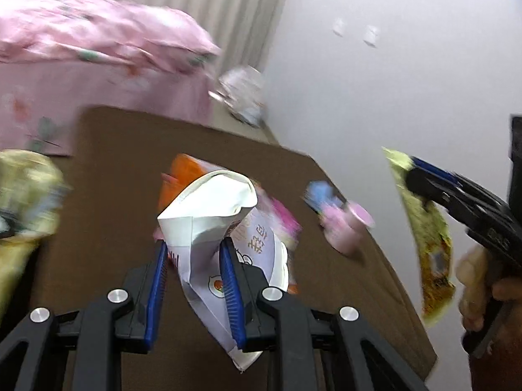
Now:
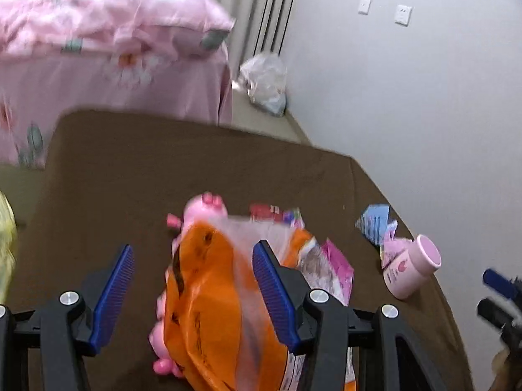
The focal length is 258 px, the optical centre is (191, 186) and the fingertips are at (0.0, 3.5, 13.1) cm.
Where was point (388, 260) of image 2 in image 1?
[326, 221]
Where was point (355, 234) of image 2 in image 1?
[299, 203]
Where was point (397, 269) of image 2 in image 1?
[335, 228]
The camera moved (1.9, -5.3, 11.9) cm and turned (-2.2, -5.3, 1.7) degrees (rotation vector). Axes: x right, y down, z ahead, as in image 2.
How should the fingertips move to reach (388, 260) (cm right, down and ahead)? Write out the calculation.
In image 1: (326, 221)
Lens distortion: too large to triangulate
Depth ≈ 23.4 cm
Right of the camera ≈ 23.8 cm
Down from the camera ≈ 9.0 cm
From the fingertips = (right, down, depth) - fingertips = (23.8, 9.0, 23.4) - (0.0, 3.5, 13.1) = (23.8, 5.5, 10.3) cm
Would closing now pinch that exact spot? no
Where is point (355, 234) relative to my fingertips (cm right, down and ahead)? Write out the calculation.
In image 1: (299, 203)
Lens distortion: too large to triangulate
Depth ≈ 28.2 cm
Right of the camera ≈ 21.4 cm
Down from the camera ≈ 6.3 cm
From the fingertips = (right, down, depth) - fingertips = (21.4, 6.3, 28.2) - (0.0, 3.5, 13.1) = (21.4, 2.8, 15.1) cm
Would closing now pinch that exact spot? no
